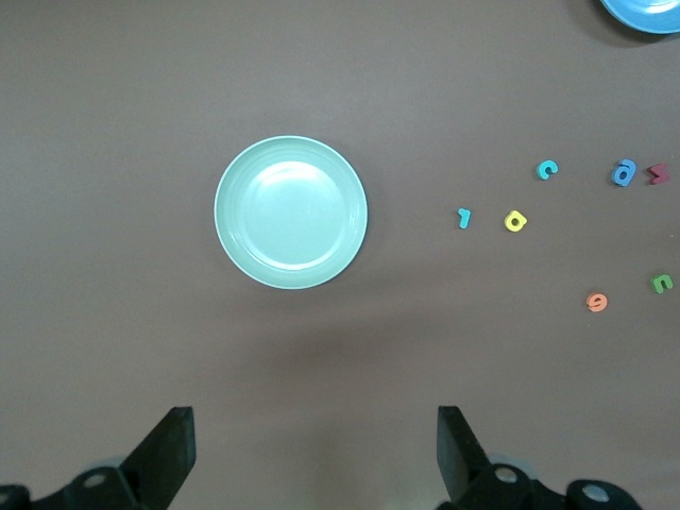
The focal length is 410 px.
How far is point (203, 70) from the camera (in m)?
0.52
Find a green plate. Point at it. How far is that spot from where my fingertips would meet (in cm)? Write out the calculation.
Where the fingertips would meet: at (317, 415), depth ≈ 16.4 cm
Green plate: at (291, 209), depth ≈ 54.8 cm
Ahead = object depth − fingertip depth = 54.8 − 16.4 = 38.4 cm
Right of the fingertips ≈ -5.8 cm
Down from the fingertips ≈ -12.8 cm
Straight-line distance = √(ahead² + right² + down²) = √(38.4² + (-5.8)² + (-12.8)²) = 40.9 cm
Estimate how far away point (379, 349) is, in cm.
59.0
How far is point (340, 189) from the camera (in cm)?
54.3
